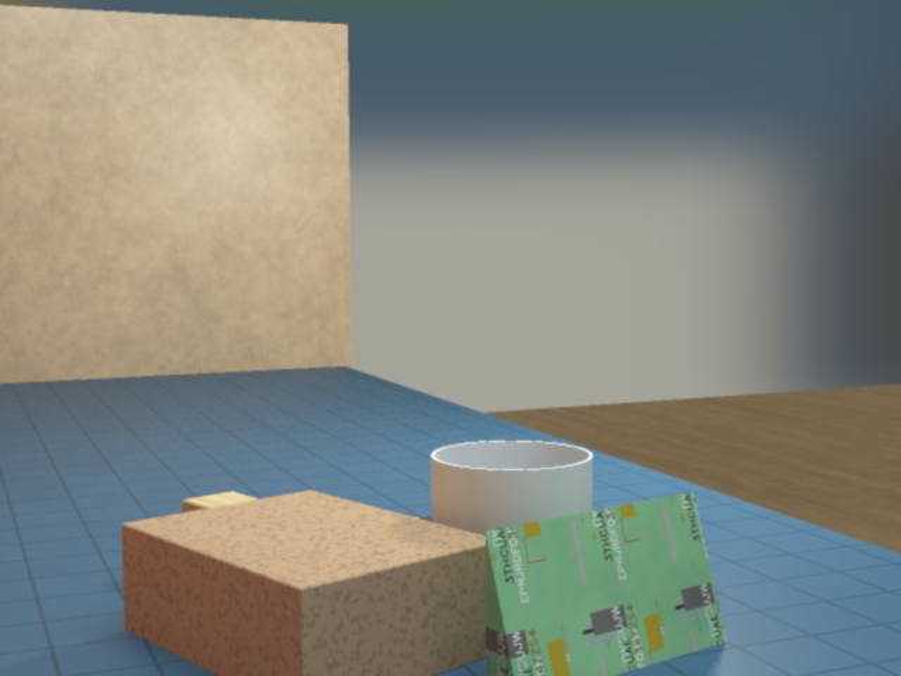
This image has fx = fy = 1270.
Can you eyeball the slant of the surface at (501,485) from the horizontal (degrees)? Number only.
90
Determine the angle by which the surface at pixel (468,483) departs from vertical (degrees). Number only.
0
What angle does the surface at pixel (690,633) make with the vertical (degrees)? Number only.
18
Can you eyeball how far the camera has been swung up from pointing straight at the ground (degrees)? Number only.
85
